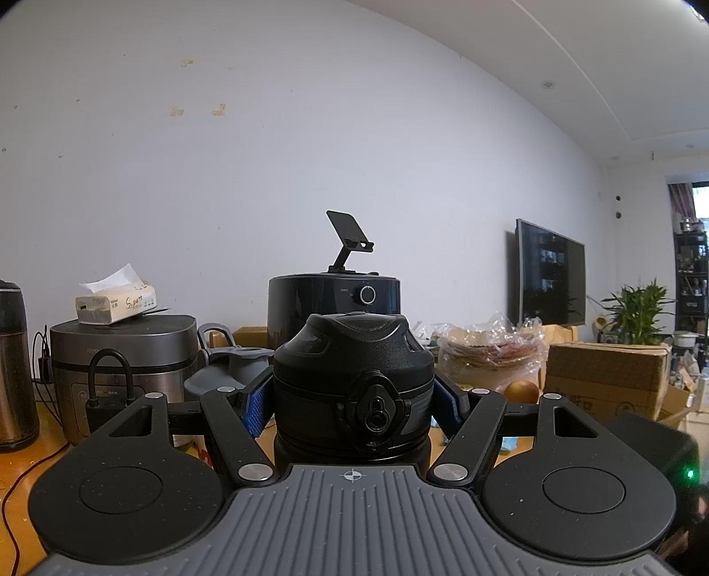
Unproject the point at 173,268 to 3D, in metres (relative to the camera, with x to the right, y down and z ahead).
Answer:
(-0.497, -0.086, 0.819)

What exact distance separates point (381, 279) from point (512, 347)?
311 mm

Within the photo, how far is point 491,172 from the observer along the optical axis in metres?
1.479

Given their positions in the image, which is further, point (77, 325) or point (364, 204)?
point (364, 204)

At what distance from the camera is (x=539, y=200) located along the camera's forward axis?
172.1 cm

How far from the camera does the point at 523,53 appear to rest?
4.224ft

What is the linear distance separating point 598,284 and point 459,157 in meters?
1.960

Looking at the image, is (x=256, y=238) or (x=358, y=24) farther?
(x=358, y=24)

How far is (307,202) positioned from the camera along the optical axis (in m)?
1.016

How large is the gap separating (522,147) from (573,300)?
3.328 ft

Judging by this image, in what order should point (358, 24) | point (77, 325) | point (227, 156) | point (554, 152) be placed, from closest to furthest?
point (77, 325) < point (227, 156) < point (358, 24) < point (554, 152)

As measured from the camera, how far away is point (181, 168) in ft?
2.666

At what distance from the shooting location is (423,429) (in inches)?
4.28

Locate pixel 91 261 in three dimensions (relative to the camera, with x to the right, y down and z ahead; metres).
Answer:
(-0.718, -0.103, 0.694)

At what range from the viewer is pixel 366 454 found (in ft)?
0.324

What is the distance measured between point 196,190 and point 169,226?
0.130 metres

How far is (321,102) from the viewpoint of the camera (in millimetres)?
1025

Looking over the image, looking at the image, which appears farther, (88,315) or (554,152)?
(554,152)

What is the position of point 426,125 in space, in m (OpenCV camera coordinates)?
(0.319, -0.753, 1.262)

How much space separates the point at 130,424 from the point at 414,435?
0.091 meters

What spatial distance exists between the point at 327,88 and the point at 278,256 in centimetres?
66.2

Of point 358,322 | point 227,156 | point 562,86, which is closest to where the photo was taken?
point 358,322

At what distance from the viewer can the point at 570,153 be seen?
206.1 centimetres
